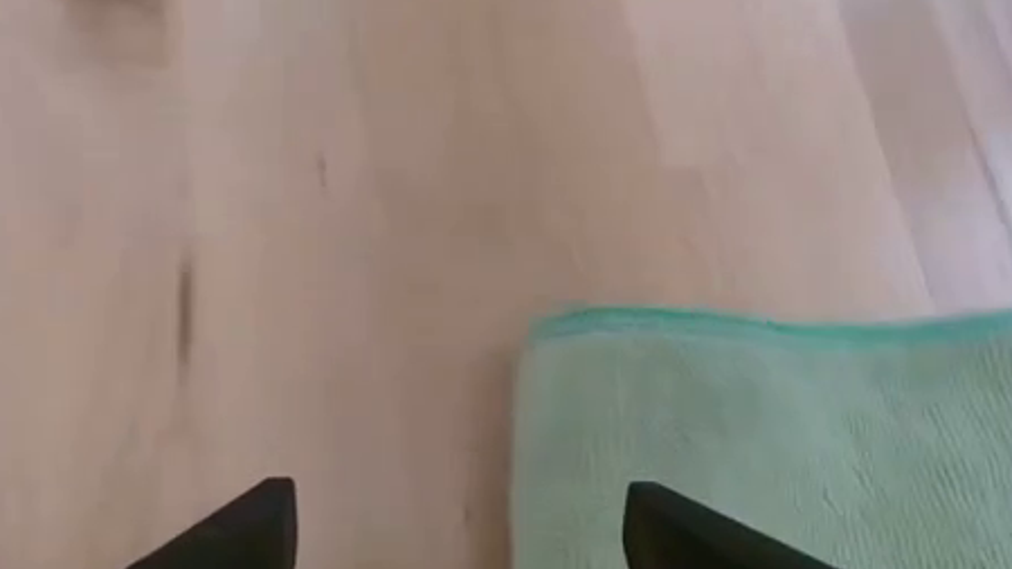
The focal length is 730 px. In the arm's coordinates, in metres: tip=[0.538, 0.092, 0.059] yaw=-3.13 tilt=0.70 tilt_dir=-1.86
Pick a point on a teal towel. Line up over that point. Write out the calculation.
Teal towel: at (909, 446)
Spot straight below the gripper: (379, 548)
Offset right in the image ≈ 0.163 m
Offset up in the image ≈ 0.034 m
Image right, in the arm's axes = (cos(yaw), sin(yaw)) = (cos(-3.13), sin(-3.13)) = (-1.000, -0.012)
Image up, in the arm's axes = (-sin(yaw), cos(yaw)) = (0.012, -1.000)
Move = offset right × image right + offset up × image up = 0.163 × (-1.000, -0.012) + 0.034 × (0.012, -1.000) = (-0.163, -0.036) m
Target = tip + move = (0.538, 0.092) + (-0.163, -0.036) = (0.375, 0.056) m
Length of the move = √((-0.163)² + (-0.036)²) = 0.167 m
Lined up to begin with (within 0.02 m)? 0.167 ≥ 0.02, so no
